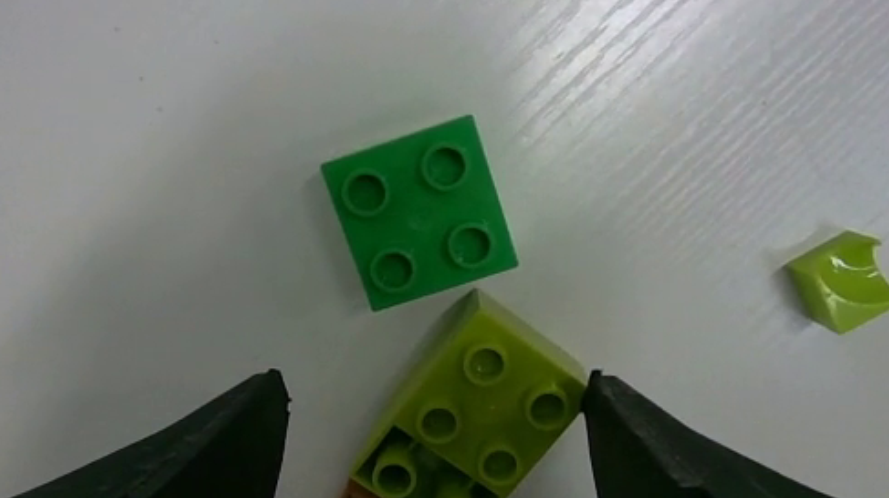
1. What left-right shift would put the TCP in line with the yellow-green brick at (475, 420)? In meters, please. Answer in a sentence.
To line the gripper up with the yellow-green brick at (475, 420), it needs to move 0.009 m to the right.
